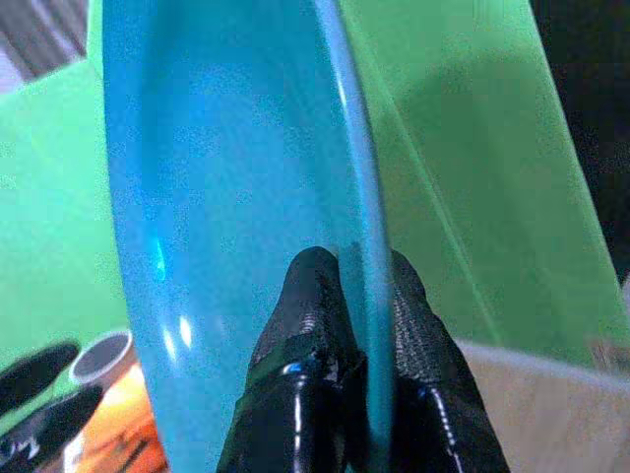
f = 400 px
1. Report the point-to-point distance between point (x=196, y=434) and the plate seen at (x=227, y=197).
4.3 in or so.
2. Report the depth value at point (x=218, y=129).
6.1 in or so.
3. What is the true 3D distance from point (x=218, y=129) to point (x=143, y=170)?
~2.8 in
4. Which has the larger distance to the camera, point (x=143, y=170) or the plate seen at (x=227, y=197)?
Probably point (x=143, y=170).
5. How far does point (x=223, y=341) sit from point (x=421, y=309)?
They're about 5.3 in apart.
